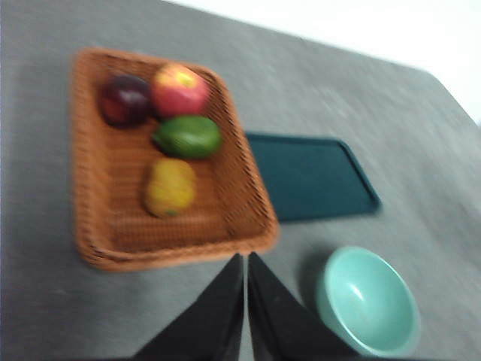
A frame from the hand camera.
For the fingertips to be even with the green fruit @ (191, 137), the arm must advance 29.5 cm.
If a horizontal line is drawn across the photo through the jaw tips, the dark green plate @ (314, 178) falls above it.
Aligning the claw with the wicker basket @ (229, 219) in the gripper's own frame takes 2.1 cm left and 11.7 cm down.
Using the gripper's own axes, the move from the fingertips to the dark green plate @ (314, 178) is 10.8 cm right, 11.6 cm down and 40.6 cm forward.
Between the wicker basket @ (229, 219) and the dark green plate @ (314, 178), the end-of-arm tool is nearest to the wicker basket.
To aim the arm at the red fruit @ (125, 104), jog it 14.0 cm left and 1.5 cm up.
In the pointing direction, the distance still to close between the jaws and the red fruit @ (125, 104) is 29.5 cm.
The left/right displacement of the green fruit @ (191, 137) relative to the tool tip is 6.7 cm left.
